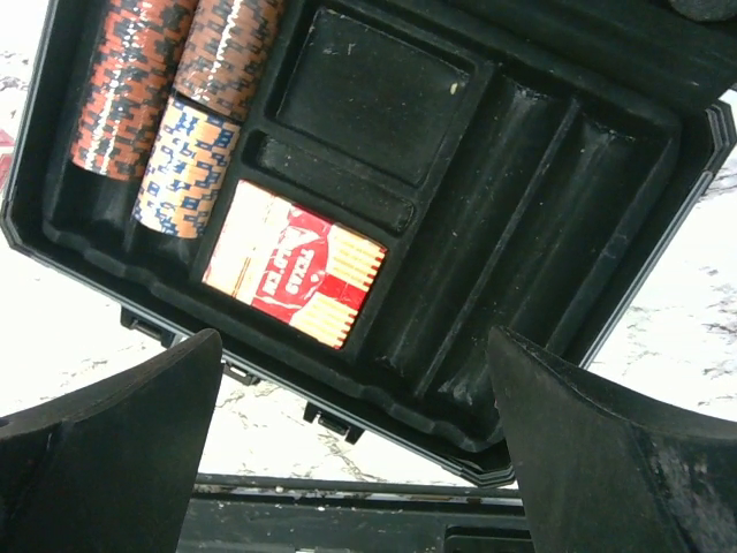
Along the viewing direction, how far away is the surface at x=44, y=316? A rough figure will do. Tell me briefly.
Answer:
Looking through the camera, the surface at x=44, y=316 is about 35 cm away.
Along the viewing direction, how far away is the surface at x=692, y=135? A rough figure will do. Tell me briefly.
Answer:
Looking through the camera, the surface at x=692, y=135 is about 20 cm away.
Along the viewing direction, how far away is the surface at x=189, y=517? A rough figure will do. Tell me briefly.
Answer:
Looking through the camera, the surface at x=189, y=517 is about 39 cm away.
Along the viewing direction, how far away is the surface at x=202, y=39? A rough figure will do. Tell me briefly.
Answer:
Looking through the camera, the surface at x=202, y=39 is about 22 cm away.
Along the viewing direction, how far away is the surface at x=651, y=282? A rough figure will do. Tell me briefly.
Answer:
Looking through the camera, the surface at x=651, y=282 is about 26 cm away.
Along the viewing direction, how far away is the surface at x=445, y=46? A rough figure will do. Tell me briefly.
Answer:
Looking through the camera, the surface at x=445, y=46 is about 23 cm away.
